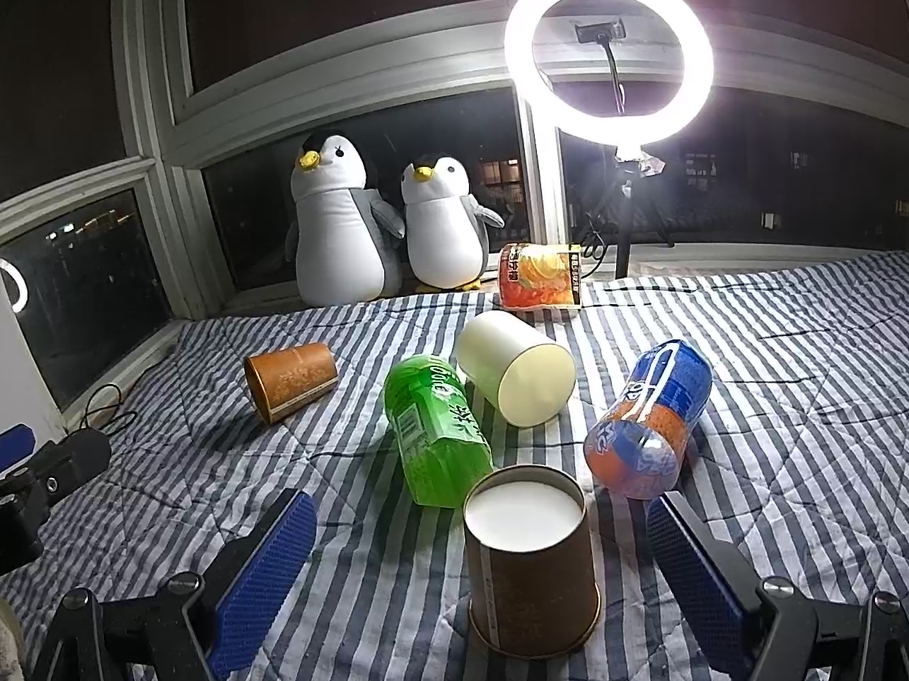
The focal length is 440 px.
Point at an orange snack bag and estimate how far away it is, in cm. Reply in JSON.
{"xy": [534, 276], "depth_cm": 50.5}
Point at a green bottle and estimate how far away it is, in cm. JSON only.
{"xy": [443, 451], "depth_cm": 27.3}
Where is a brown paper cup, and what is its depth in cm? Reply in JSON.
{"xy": [283, 381], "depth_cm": 39.8}
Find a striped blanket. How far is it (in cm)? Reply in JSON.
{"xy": [825, 451], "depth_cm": 26.8}
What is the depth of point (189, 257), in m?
0.757
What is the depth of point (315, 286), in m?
0.662
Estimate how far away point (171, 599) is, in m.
0.060
